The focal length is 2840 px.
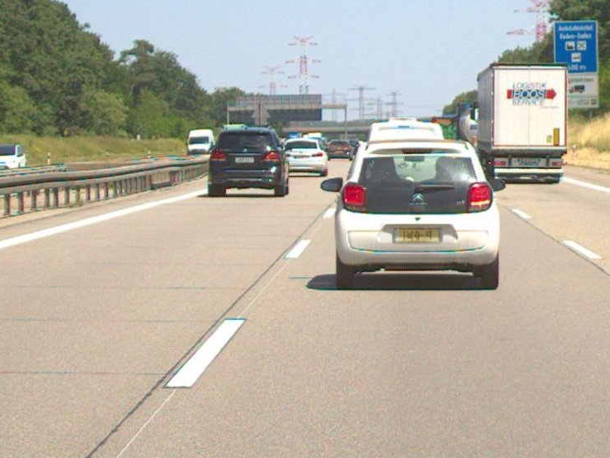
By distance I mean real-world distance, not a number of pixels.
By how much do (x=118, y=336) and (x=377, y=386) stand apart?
4.40m

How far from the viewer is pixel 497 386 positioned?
1748cm

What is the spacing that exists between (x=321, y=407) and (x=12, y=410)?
1726mm

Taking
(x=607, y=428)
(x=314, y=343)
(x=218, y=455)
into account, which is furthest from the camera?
(x=314, y=343)

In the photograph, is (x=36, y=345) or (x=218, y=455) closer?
(x=218, y=455)

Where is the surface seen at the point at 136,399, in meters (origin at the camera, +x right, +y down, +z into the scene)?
(-0.97, 0.98, 16.54)

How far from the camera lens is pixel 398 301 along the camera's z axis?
26.2 meters

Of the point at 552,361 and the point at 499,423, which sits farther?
the point at 552,361

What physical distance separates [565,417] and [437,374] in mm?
2698

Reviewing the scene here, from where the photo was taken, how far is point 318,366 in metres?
18.9

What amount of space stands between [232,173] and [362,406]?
52783 mm

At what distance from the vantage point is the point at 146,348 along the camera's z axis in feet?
66.8

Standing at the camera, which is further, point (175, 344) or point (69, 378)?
point (175, 344)

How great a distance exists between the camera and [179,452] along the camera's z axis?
542 inches

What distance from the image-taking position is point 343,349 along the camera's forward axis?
20.3 meters

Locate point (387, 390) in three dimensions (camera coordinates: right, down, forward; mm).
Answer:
(494, 960, 16955)

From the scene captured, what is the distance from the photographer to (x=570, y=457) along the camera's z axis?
44.6 feet

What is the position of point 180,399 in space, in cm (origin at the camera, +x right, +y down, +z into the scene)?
(-72, 99, 1663)

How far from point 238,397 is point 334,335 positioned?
503 cm

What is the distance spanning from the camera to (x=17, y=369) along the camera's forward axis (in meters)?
18.4

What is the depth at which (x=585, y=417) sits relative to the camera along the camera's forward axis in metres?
15.5

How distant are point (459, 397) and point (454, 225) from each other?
30.3ft

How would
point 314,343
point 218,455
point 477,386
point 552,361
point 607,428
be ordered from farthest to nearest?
point 314,343 → point 552,361 → point 477,386 → point 607,428 → point 218,455
